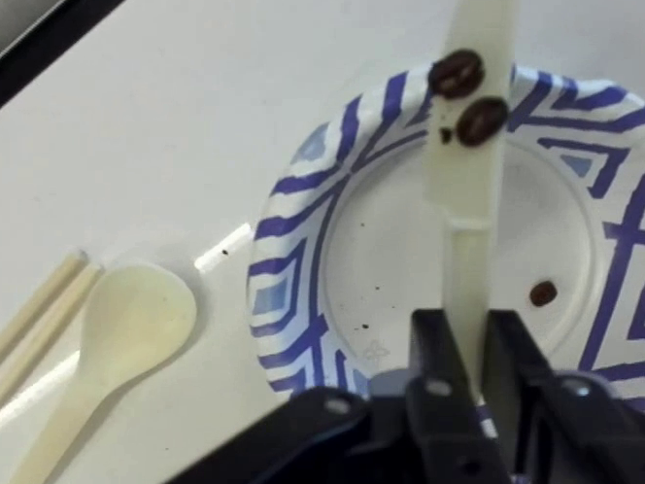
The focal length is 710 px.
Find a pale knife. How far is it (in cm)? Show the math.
Position in the image: (463, 178)
Edge pixels: (429, 162), (501, 167)
Span in pixels = √((501 − 429)² + (167 − 162)²) = 72 px
True span ≈ 1.6 cm
Distance from the camera = focal length × true span / span in pixels = 710 × 1.6 / 72 = 15.8 cm
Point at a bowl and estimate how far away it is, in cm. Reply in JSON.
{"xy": [289, 226], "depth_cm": 21.7}
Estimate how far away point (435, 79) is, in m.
0.154
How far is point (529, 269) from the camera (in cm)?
26.1
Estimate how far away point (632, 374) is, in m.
0.245
